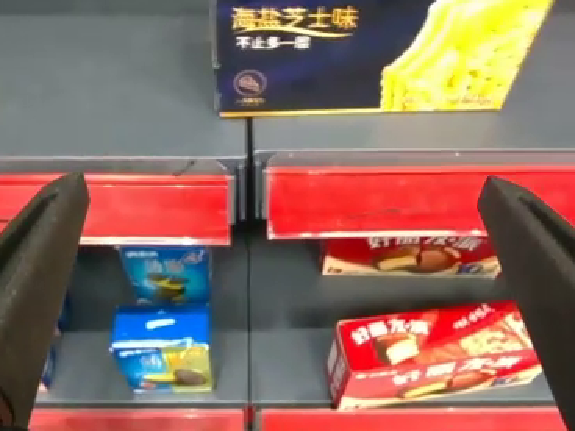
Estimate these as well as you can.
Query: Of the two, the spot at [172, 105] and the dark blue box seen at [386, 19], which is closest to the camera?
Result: dark blue box seen at [386, 19]
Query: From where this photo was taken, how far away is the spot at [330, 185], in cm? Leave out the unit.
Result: 26.6
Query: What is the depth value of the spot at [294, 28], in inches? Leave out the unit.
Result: 9.5
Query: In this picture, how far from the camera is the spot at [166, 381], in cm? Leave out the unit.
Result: 55.9
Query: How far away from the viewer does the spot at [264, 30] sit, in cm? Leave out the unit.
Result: 24.0
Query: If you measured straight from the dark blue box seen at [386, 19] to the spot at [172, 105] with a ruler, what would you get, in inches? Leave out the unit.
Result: 4.9
